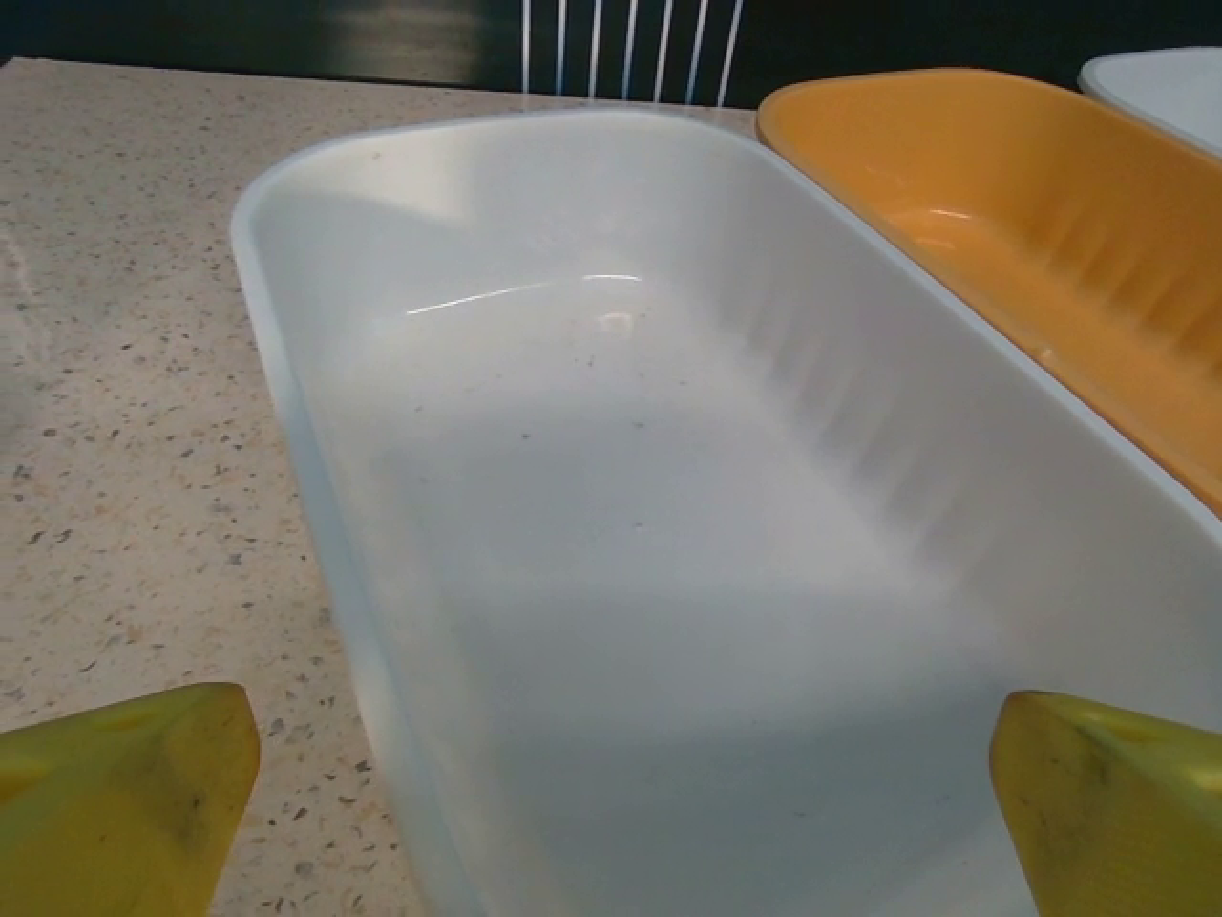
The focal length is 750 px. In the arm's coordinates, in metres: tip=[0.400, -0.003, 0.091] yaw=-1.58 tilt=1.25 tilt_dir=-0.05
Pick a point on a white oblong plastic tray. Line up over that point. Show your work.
White oblong plastic tray: pixel (707, 526)
Spot straight below the gripper: (579, 892)
Offset right in the picture ≈ 0.032 m
Offset up in the picture ≈ 0.093 m
Picture right, in the arm's axes = (cos(yaw), sin(yaw)) = (cos(-1.58), sin(-1.58)) = (-0.009, -1.000)
Picture up, in the arm's axes = (-sin(yaw), cos(yaw)) = (1.000, -0.009)
Move = offset right × picture right + offset up × picture up = 0.032 × (-0.009, -1.000) + 0.093 × (1.000, -0.009) = (0.093, -0.033) m
Target = tip + move = (0.400, -0.003) + (0.093, -0.033) = (0.493, -0.036) m
Distance to move = √(0.093² + (-0.033)²) = 0.099 m
Lined up before moving (within 0.02 m)? 0.099 ≥ 0.02, so no
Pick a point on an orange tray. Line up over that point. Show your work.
Orange tray: pixel (1072, 220)
Spot straight below the gripper: (579, 892)
Offset right in the picture ≈ 0.198 m
Offset up in the picture ≈ 0.253 m
Picture right, in the arm's axes = (cos(yaw), sin(yaw)) = (cos(-1.58), sin(-1.58)) = (-0.009, -1.000)
Picture up, in the arm's axes = (-sin(yaw), cos(yaw)) = (1.000, -0.009)
Move = offset right × picture right + offset up × picture up = 0.198 × (-0.009, -1.000) + 0.253 × (1.000, -0.009) = (0.251, -0.200) m
Target = tip + move = (0.400, -0.003) + (0.251, -0.200) = (0.651, -0.203) m
Distance to move = √(0.251² + (-0.200)²) = 0.321 m
Lined up before moving (within 0.02 m)? 0.321 ≥ 0.02, so no
